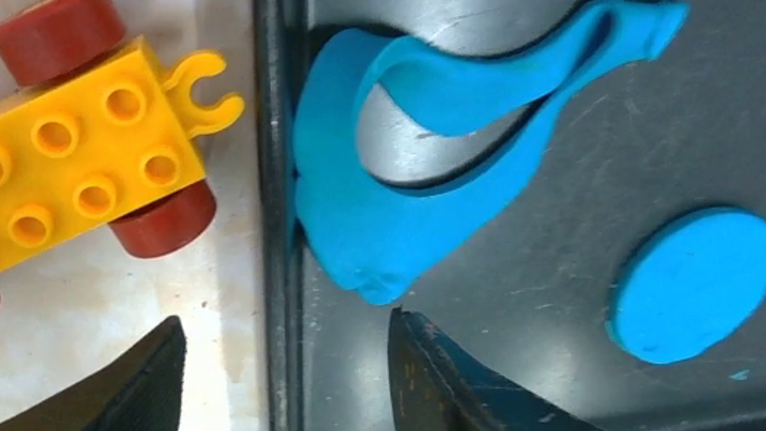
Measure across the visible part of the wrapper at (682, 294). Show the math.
Actual span ~ 6.4 cm
Edges: (626, 351), (760, 218)
Span in pixels = sqrt((760 - 626)**2 + (351 - 218)**2) = 189 px
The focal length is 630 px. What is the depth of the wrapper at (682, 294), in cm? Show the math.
Distance = focal length * actual span / span in pixels = 630 * 6.4 / 189 = 21.3 cm
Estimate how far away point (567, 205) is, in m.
0.20
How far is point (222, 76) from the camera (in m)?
0.16
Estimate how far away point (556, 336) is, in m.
0.23
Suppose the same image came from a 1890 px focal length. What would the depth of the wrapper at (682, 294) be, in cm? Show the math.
Distance = focal length * actual span / span in pixels = 1890 * 6.4 / 189 = 64.0 cm
